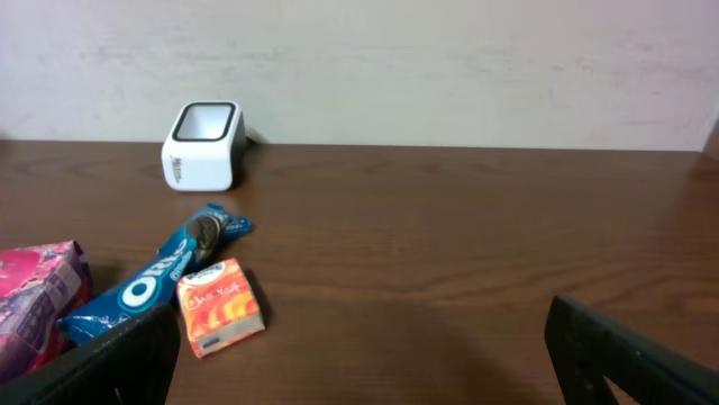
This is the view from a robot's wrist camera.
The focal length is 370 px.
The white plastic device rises 3.4 in from the table.
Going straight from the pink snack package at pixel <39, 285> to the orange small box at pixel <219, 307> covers 5.0 in.
